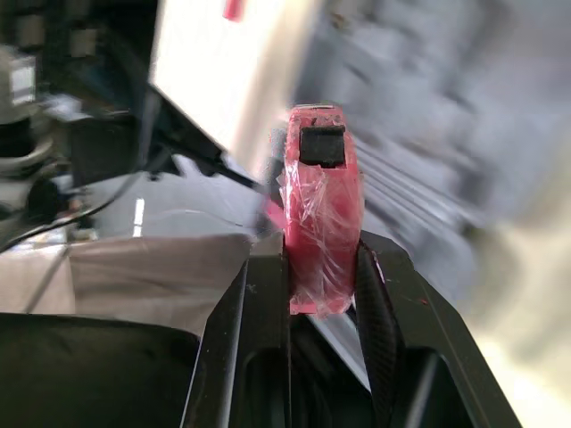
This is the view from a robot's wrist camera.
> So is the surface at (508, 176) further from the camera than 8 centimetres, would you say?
yes
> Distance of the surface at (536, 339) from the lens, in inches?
6 inches from the camera.
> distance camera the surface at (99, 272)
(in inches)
Estimated at 31 inches.
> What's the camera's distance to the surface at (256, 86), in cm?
38 centimetres.
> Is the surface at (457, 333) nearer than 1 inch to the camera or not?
no
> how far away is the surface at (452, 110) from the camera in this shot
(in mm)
Around 192 millimetres.
